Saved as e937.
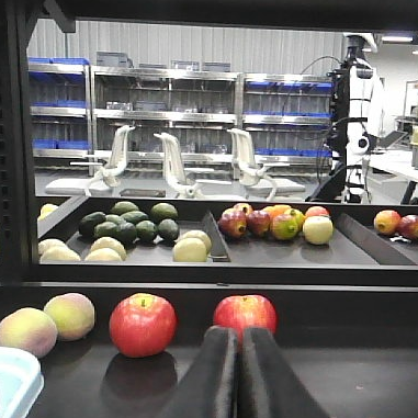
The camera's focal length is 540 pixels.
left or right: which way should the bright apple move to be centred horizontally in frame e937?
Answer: right
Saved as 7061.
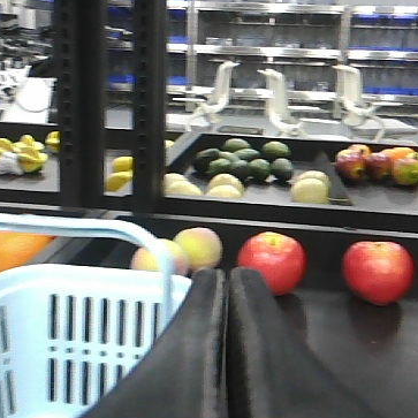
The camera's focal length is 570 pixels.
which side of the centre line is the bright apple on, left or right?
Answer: right
